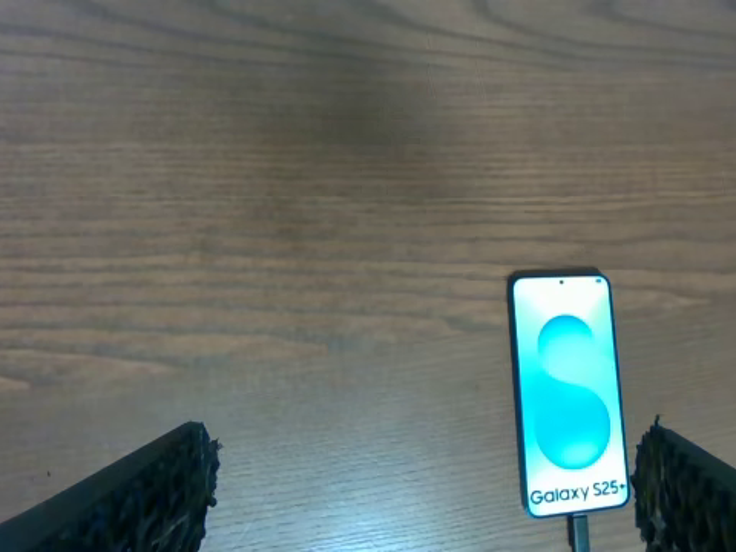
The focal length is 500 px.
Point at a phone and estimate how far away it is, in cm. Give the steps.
Pixel: (560, 299)
Endpoints: (555, 270), (577, 511)
Size in pixels = sqrt((577 - 555)^2 + (511 - 270)^2) = 242 px
True size: about 15.9 cm
Depth = focal length * true size / size in pixels = 500 * 15.9 / 242 = 32.9 cm
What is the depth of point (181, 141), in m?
0.307
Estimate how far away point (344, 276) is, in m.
0.318
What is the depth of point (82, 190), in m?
0.290
